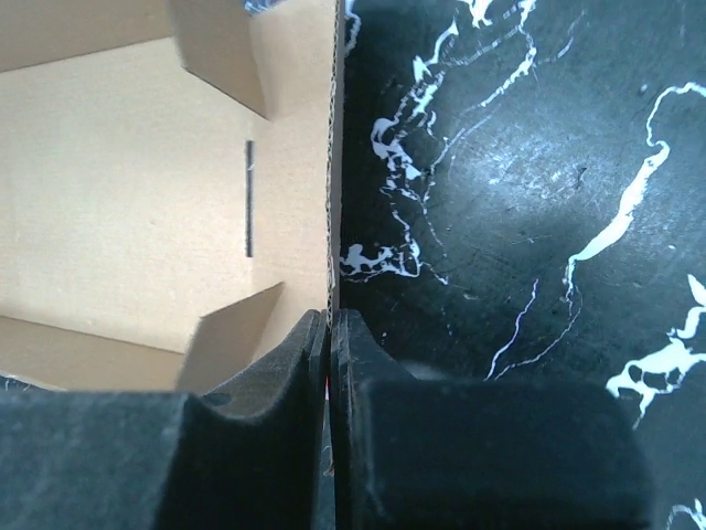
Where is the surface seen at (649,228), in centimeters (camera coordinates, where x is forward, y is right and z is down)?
(15.4, 10.6, -1.5)

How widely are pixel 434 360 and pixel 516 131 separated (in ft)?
0.331

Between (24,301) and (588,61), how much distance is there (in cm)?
36.0

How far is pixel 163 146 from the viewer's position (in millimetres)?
240

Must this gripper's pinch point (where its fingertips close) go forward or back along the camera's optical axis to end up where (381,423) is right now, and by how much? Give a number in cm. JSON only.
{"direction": "back", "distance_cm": 11.1}

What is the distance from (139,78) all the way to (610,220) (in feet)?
0.813

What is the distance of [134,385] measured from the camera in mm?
210

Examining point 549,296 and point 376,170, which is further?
point 376,170

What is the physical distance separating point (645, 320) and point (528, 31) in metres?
0.117

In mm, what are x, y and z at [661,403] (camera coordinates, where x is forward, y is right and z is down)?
(157, 112, 49)

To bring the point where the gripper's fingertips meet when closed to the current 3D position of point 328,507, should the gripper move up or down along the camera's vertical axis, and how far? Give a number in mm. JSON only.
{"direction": "down", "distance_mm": 101}

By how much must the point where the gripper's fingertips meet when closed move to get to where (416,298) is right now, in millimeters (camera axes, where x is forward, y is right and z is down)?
(43, 36, -4)

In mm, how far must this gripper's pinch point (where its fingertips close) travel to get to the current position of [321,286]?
62

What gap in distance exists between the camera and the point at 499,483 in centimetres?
2.9

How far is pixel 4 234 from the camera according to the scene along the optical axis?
0.300 m

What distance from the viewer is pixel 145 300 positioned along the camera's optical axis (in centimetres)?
25.8

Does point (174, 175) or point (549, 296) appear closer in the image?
point (549, 296)

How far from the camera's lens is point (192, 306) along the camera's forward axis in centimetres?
24.3

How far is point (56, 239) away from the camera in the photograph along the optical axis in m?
0.283

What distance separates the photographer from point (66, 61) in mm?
262

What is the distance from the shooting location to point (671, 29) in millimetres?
146

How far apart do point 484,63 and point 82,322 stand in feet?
0.916

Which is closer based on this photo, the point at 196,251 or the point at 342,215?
the point at 342,215

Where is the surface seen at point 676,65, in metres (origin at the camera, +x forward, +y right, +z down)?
(0.146, 0.110, -0.069)

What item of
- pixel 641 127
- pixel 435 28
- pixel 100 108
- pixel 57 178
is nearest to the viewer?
pixel 641 127

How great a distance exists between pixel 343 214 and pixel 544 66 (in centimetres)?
10.1

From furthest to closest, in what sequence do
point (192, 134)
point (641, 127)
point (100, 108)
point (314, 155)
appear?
1. point (100, 108)
2. point (192, 134)
3. point (314, 155)
4. point (641, 127)
